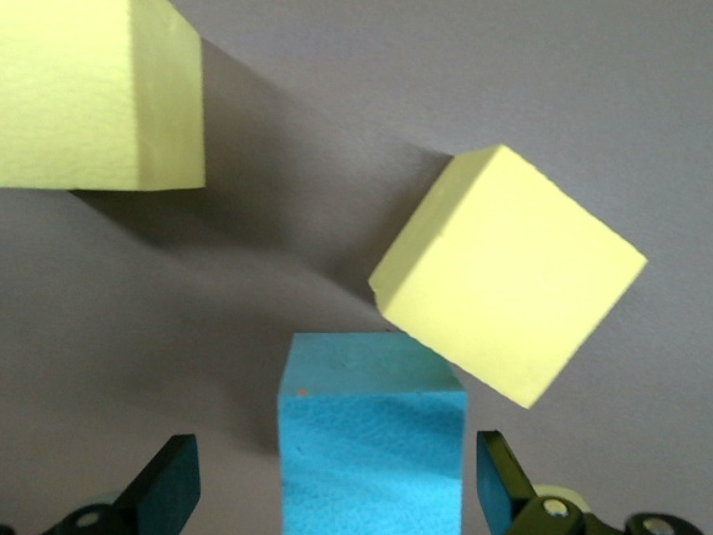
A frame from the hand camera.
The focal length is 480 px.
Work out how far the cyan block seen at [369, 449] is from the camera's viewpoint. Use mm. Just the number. 145
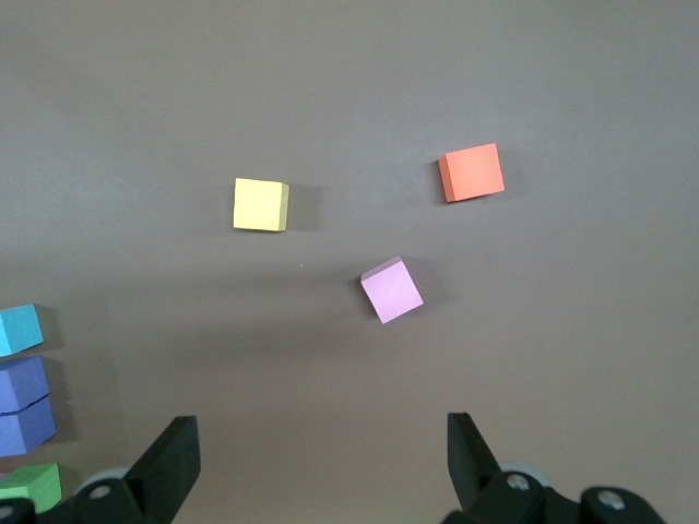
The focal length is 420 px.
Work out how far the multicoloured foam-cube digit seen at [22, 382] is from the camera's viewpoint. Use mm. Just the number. 593
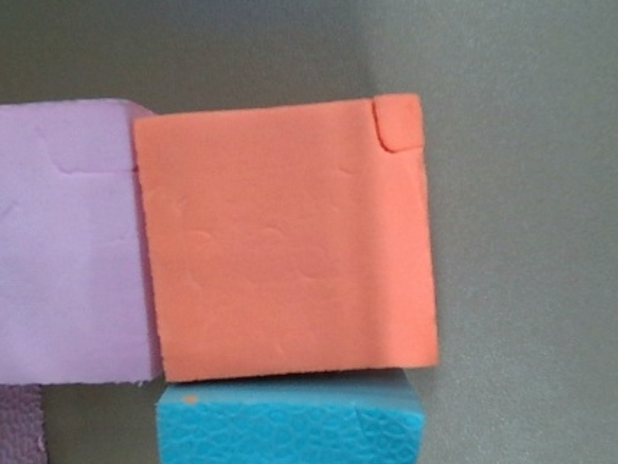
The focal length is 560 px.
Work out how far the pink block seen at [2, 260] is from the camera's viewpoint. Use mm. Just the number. 125
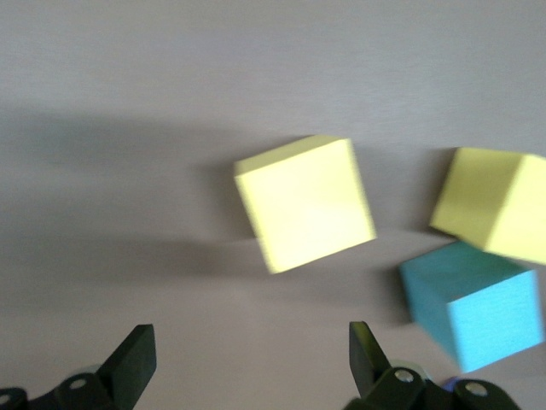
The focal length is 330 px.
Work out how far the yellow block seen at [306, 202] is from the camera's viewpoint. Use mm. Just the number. 179
